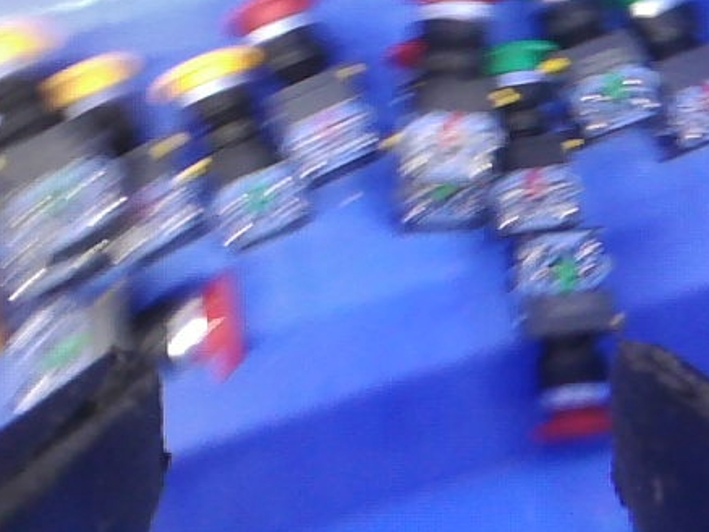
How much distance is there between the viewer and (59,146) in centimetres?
27.1

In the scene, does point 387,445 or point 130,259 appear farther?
point 387,445

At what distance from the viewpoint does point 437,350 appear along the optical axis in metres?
0.326

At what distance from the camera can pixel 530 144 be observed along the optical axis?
310mm

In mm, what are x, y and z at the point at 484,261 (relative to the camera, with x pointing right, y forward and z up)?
(55, 332, 2)

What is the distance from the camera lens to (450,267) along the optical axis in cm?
33.2

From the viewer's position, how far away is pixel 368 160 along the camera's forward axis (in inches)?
12.83

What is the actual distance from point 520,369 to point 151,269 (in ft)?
0.508

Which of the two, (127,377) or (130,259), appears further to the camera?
(130,259)

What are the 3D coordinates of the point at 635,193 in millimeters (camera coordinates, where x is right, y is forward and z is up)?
(121, 339, 31)

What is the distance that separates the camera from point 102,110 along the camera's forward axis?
0.299 metres

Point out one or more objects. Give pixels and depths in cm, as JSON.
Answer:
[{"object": "crate floor", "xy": [397, 513], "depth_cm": 31.6}]

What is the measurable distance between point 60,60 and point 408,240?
0.163 meters

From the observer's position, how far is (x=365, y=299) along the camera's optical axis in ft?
1.080

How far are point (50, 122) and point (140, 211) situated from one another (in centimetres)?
4.4

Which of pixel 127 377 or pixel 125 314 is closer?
pixel 127 377

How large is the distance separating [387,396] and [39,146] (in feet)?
0.526

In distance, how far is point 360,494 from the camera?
1.043 ft
